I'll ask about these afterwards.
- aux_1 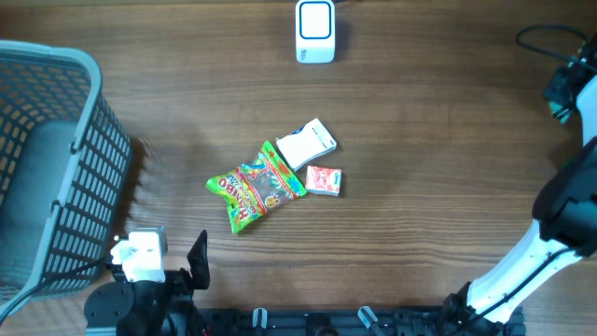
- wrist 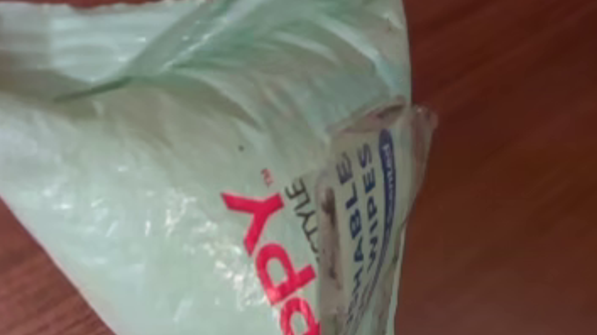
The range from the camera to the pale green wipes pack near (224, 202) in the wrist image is 70mm.
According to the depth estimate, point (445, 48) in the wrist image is 220mm from the camera.
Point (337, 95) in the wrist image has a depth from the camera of 93mm.
